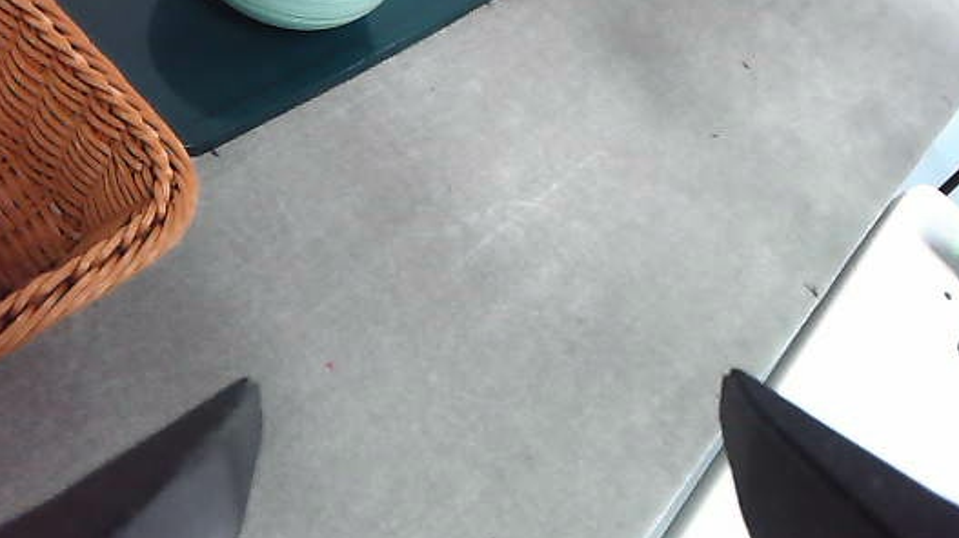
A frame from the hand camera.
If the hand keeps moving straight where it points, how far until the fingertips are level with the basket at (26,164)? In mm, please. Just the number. 208
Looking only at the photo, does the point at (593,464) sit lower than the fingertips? yes
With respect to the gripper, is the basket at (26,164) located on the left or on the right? left
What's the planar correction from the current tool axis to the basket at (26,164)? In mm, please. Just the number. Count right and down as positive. (-186, 31)
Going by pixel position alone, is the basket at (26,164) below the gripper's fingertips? no
